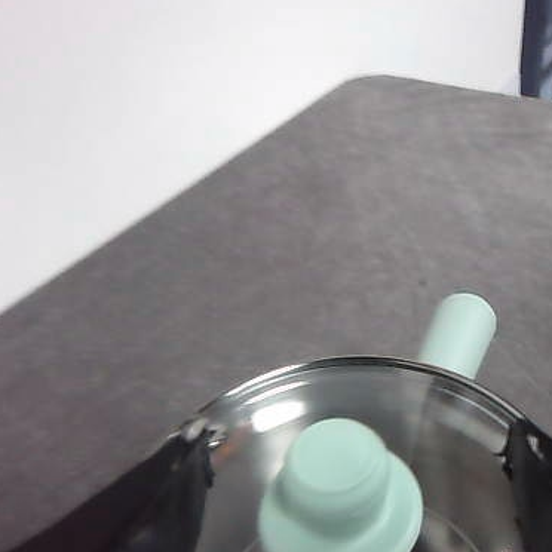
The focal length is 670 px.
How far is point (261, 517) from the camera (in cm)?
20.8
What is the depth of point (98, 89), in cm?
57.1
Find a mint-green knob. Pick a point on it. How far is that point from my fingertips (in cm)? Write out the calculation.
Where the fingertips would meet: at (363, 444), depth ≈ 12.3 cm
Mint-green knob: at (342, 505), depth ≈ 18.7 cm
Ahead = object depth − fingertip depth = 18.7 − 12.3 = 6.4 cm
Right of the fingertips ≈ -0.6 cm
Down from the fingertips ≈ 3.2 cm
Total distance = √(ahead² + right² + down²) = √(6.4² + (-0.6)² + 3.2²) = 7.2 cm
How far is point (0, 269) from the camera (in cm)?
54.3
